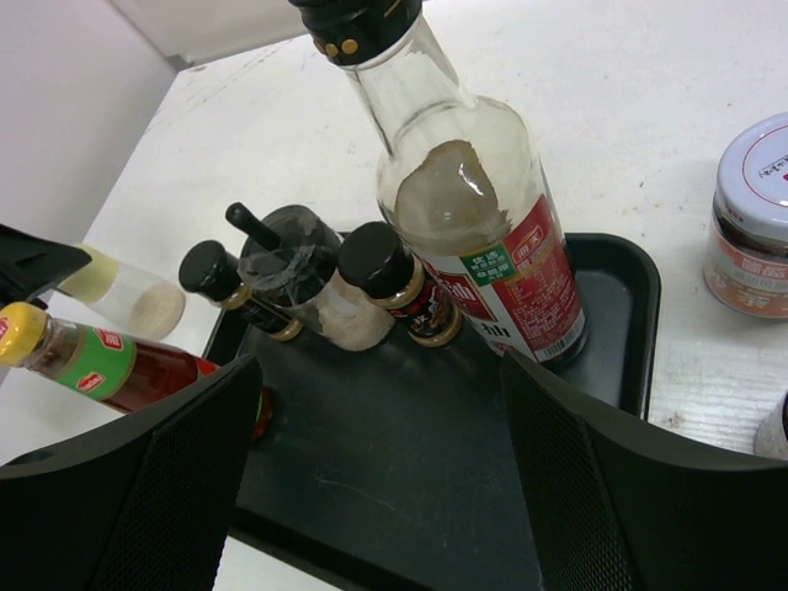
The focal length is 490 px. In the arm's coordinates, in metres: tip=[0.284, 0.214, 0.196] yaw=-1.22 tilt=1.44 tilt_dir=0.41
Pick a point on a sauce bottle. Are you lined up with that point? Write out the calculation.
Sauce bottle: pixel (124, 372)
Where the gripper would land if lowered straight down: (525, 471)
Offset right in the image ~ -0.194 m
Offset up in the image ~ 0.052 m
Image right, in the arm's axes = (cos(yaw), sin(yaw)) = (cos(-1.22), sin(-1.22)) = (0.344, -0.939)
Image up, in the arm's axes = (-sin(yaw), cos(yaw)) = (0.939, 0.344)
Move = offset right * image right + offset up * image up = -0.194 * (0.344, -0.939) + 0.052 * (0.939, 0.344) = (-0.018, 0.200) m
New position = tip + move = (0.284, 0.214) + (-0.018, 0.200) = (0.266, 0.414) m
Length of the move = sqrt((-0.018)**2 + 0.200**2) = 0.201 m
Lined up (within 0.02 m)? 0.201 >= 0.02, so no
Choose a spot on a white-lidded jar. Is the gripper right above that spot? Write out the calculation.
White-lidded jar: pixel (745, 267)
Where the gripper would land if lowered straight down: (525, 471)
Offset right in the image ~ 0.131 m
Offset up in the image ~ 0.068 m
Image right, in the arm's axes = (cos(yaw), sin(yaw)) = (cos(-1.22), sin(-1.22)) = (0.344, -0.939)
Image up, in the arm's axes = (-sin(yaw), cos(yaw)) = (0.939, 0.344)
Move = offset right * image right + offset up * image up = 0.131 * (0.344, -0.939) + 0.068 * (0.939, 0.344) = (0.109, -0.100) m
New position = tip + move = (0.284, 0.214) + (0.109, -0.100) = (0.393, 0.114) m
Length of the move = sqrt(0.109**2 + (-0.100)**2) = 0.148 m
Lined up (within 0.02 m)? 0.148 >= 0.02, so no
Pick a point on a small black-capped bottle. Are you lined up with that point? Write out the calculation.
Small black-capped bottle: pixel (209, 267)
Where the gripper would land if lowered straight down: (525, 471)
Offset right in the image ~ -0.168 m
Offset up in the image ~ 0.132 m
Image right, in the arm's axes = (cos(yaw), sin(yaw)) = (cos(-1.22), sin(-1.22)) = (0.344, -0.939)
Image up, in the arm's axes = (-sin(yaw), cos(yaw)) = (0.939, 0.344)
Move = offset right * image right + offset up * image up = -0.168 * (0.344, -0.939) + 0.132 * (0.939, 0.344) = (0.066, 0.203) m
New position = tip + move = (0.284, 0.214) + (0.066, 0.203) = (0.350, 0.417) m
Length of the move = sqrt(0.066**2 + 0.203**2) = 0.213 m
Lined up (within 0.02 m)? 0.213 >= 0.02, so no
